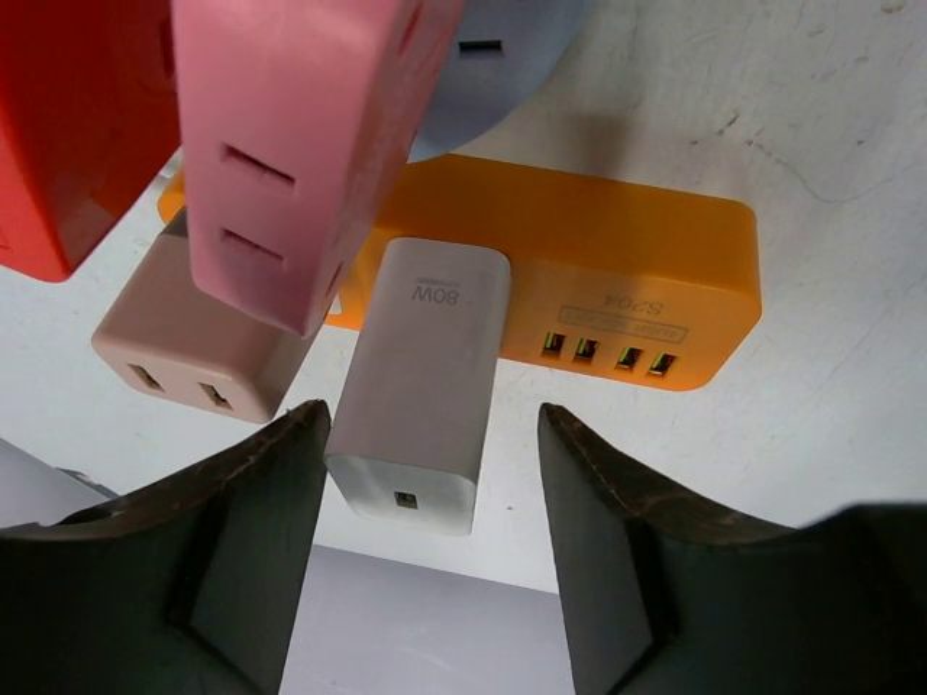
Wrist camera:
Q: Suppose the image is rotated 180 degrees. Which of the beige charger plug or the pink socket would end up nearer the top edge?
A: The beige charger plug
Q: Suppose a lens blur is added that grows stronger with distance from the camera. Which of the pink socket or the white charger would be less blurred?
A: The pink socket
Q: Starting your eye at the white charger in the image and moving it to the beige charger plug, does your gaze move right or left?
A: Left
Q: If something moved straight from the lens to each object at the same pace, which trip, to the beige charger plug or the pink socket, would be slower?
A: The beige charger plug
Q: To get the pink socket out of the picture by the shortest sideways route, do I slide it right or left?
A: Left
